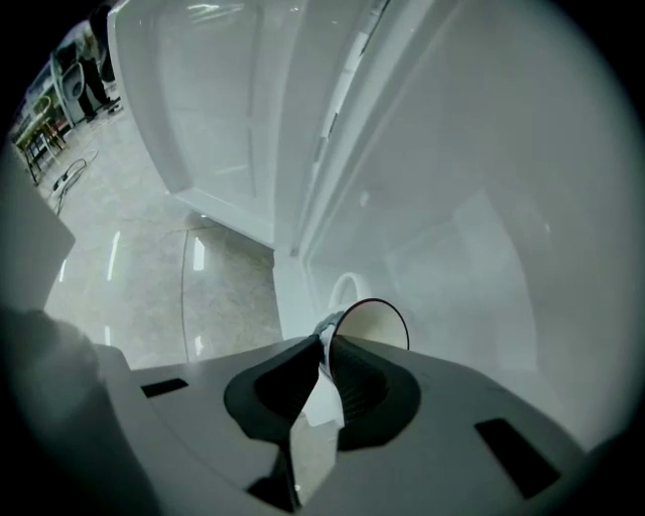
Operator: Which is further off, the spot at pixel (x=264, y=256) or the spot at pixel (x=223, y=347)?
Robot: spot at pixel (x=264, y=256)
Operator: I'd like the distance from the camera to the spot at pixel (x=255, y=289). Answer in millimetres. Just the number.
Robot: 274
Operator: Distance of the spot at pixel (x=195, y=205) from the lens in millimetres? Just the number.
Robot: 216
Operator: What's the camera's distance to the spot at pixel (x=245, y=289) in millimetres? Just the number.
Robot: 268
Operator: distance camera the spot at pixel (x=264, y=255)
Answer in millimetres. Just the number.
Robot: 304
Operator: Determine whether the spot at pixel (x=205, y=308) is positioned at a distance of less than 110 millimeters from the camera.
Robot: No.
